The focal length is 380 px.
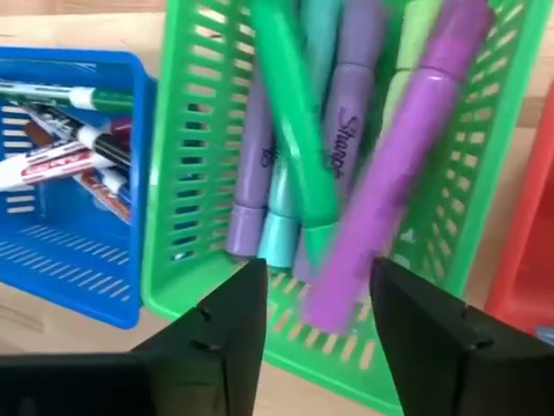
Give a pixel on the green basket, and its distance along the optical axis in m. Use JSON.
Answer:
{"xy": [201, 173], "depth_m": 0.161}

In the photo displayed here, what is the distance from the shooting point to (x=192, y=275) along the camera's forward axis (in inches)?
6.66

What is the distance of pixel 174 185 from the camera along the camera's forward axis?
0.149 m

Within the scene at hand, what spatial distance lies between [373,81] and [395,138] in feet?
0.103

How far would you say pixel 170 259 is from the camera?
158 millimetres

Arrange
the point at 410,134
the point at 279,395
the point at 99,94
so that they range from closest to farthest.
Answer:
the point at 410,134, the point at 99,94, the point at 279,395

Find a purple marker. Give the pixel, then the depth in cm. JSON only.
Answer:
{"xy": [384, 197], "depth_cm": 12.5}

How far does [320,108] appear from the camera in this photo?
0.472 feet

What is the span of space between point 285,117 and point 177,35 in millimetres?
46

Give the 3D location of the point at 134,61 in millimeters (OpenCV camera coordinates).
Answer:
(-51, -53, 136)

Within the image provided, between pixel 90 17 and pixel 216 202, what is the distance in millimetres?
140

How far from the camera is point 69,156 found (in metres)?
0.205

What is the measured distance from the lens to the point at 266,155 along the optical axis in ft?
0.536

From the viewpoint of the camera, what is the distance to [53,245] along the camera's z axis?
224 mm

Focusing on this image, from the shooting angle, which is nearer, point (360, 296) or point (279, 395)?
point (360, 296)

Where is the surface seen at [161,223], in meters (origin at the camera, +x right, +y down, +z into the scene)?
(-0.045, 0.006, 0.148)

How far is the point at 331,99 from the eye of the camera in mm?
146

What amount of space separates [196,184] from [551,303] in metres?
0.147

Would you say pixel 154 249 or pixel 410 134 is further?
pixel 154 249
